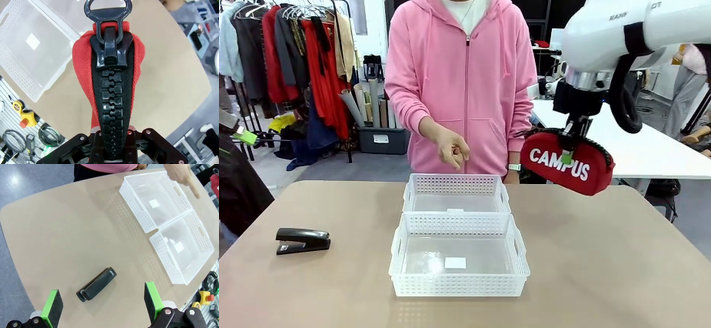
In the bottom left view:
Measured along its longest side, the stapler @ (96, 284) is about 0.12 m.
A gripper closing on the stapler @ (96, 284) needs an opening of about 0.04 m.
